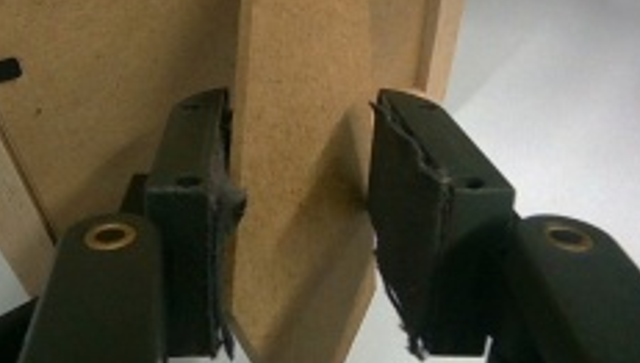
Along the viewing direction, how far away is the point at x=325, y=259? No need to be exact.

Around 94 millimetres.

What's the depth of the point at x=602, y=20 in this frame? No need to be exact.

Around 220 millimetres.

Measured from the camera, is the point at x=300, y=317 farther than the point at x=494, y=40?

Nope.

Which is the far one, the point at x=156, y=4 or the point at x=192, y=331?

The point at x=156, y=4.

